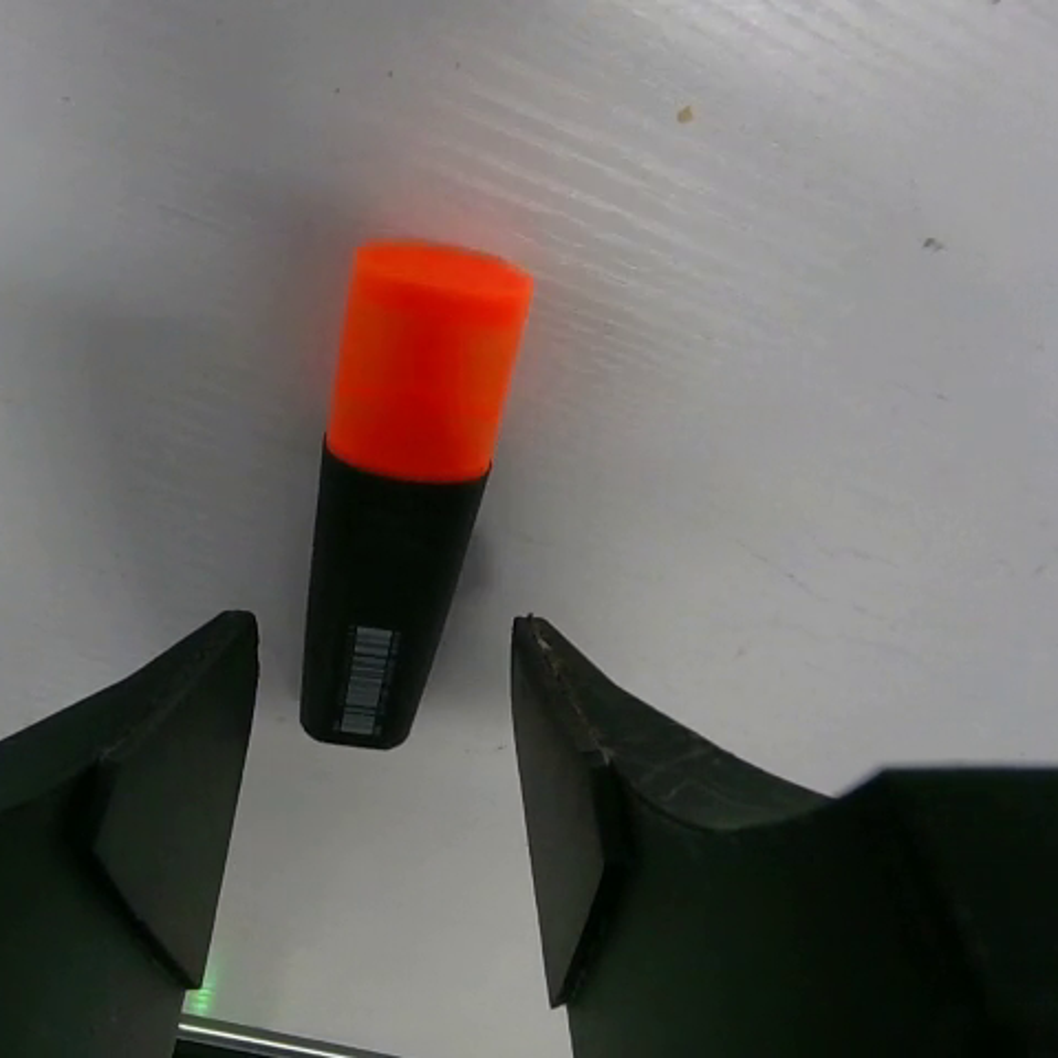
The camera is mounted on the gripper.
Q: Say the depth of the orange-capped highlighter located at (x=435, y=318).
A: That's 12.1cm.
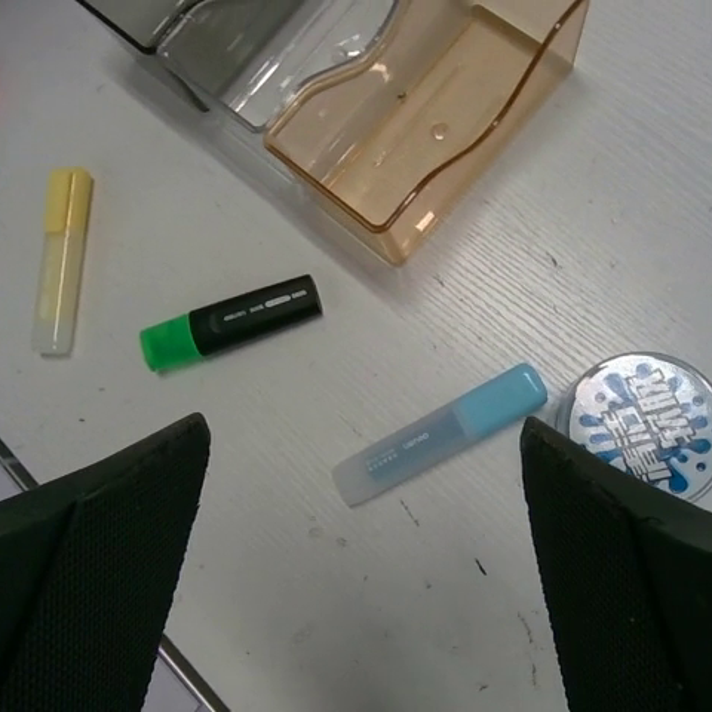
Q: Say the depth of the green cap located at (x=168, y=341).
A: That's 32.7cm.
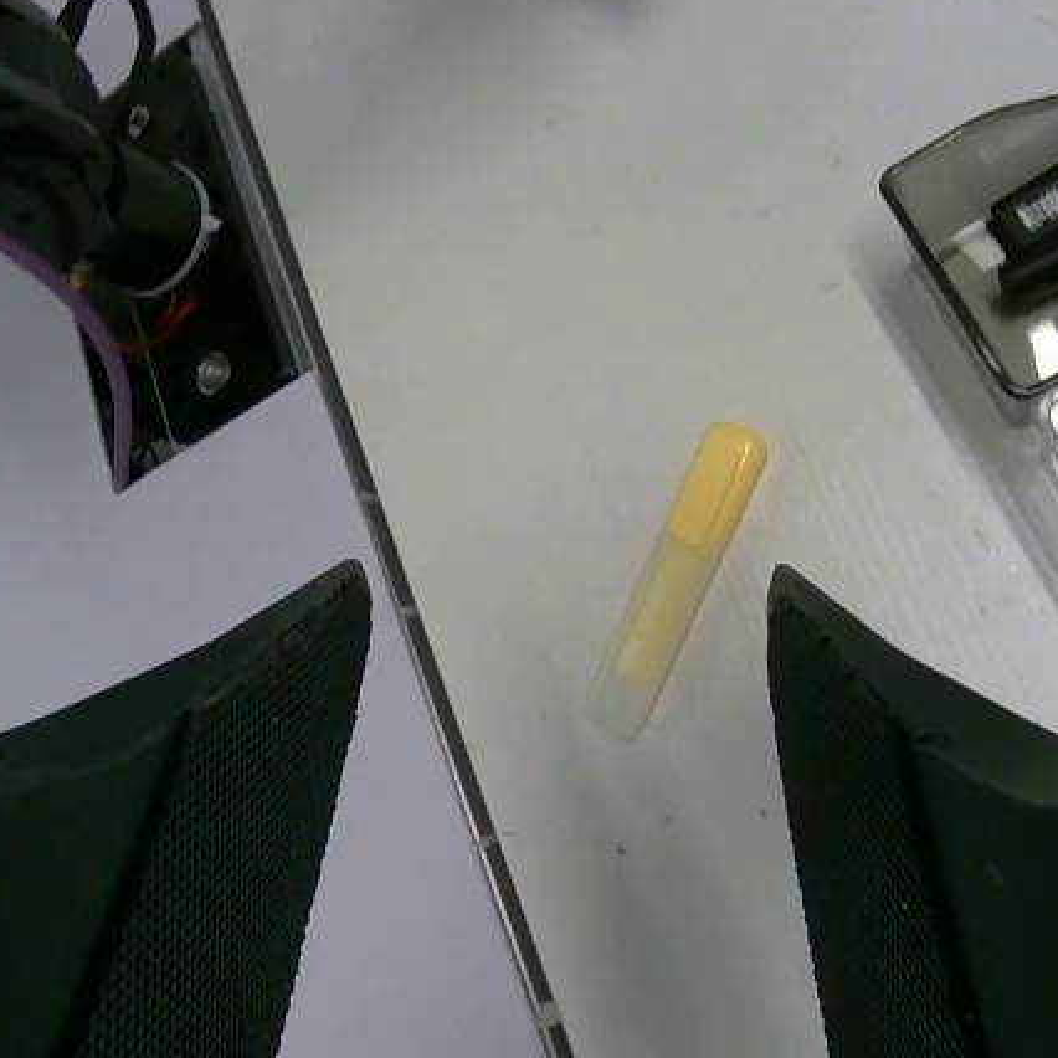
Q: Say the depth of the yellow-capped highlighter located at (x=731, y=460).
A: That's 34.3cm.
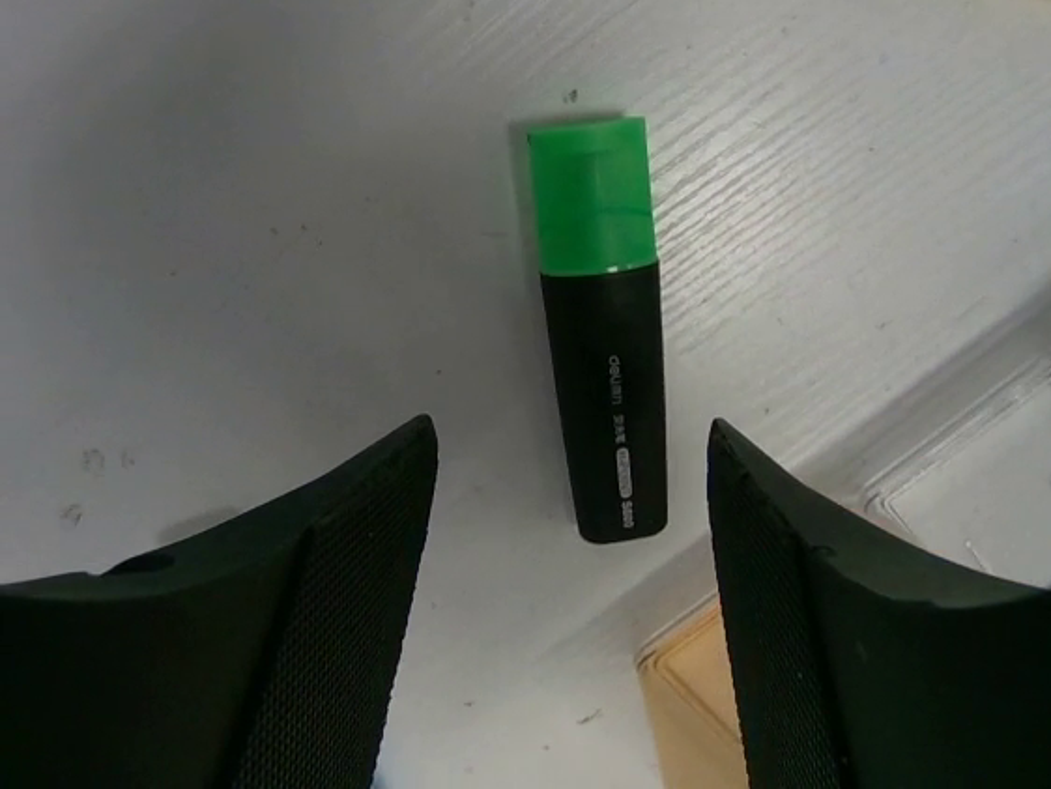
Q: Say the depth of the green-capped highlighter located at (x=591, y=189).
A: That's 15.7cm.
